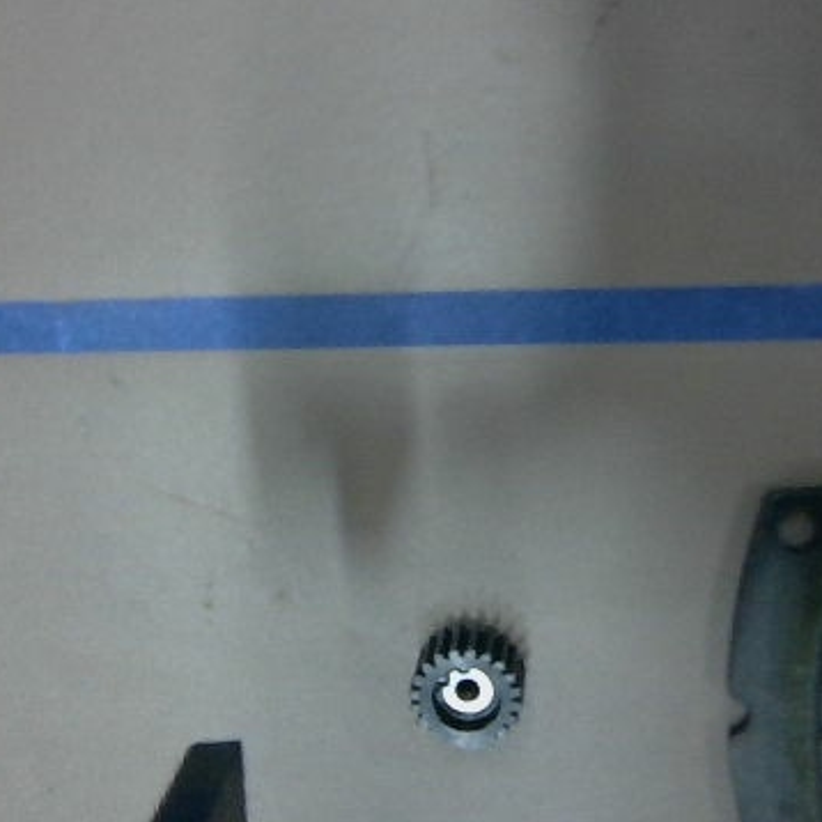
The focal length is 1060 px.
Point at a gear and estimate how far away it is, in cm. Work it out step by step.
Location: (471, 664)
Opposite edges: (468, 621), (468, 747)
Size in pixels = 747 − 621 = 126 px
Actual size ≈ 2.5 cm
Distance = focal length × actual size ÷ size in pixels = 1060 × 2.5 ÷ 126 = 21.0 cm
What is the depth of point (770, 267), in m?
0.197
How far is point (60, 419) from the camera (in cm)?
21.4
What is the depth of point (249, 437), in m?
0.212
